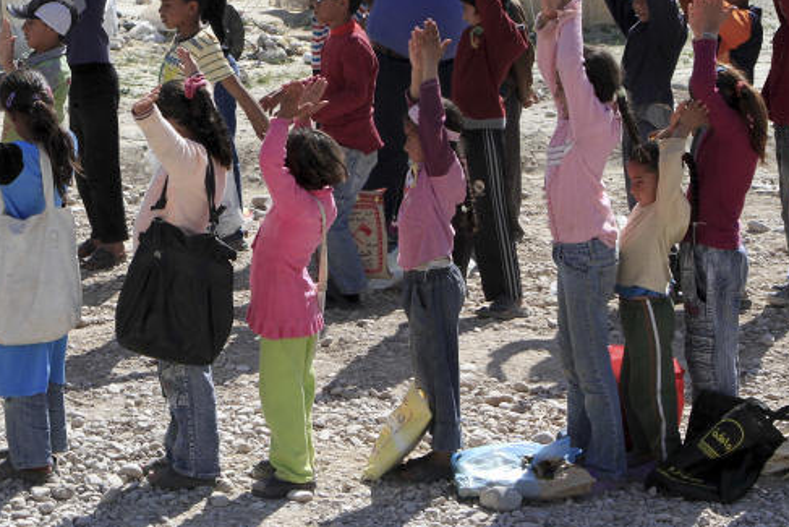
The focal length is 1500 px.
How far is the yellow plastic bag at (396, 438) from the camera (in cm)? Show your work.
Endpoints: (425, 395), (365, 480)
Real span ≈ 37.1 cm
Span in pixels = sqrt((425 - 365)^2 + (480 - 395)^2) = 104 px
Depth = focal length * real span / span in pixels = 1500 * 37.1 / 104 = 535.1 cm
